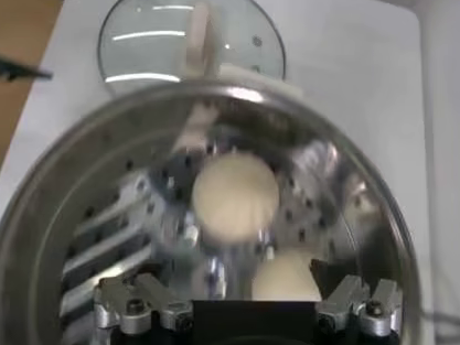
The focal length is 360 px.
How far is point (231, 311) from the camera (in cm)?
15.8
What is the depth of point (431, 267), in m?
0.505
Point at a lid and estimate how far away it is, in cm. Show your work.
Pixel: (141, 47)
Opposite edges: (100, 40), (272, 23)
Size in pixels = sqrt((272 - 100)**2 + (40 - 23)**2) = 173 px
Physical size ~ 27.2 cm
Depth = focal length * physical size / size in pixels = 360 * 27.2 / 173 = 56.6 cm
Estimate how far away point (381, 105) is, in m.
0.577
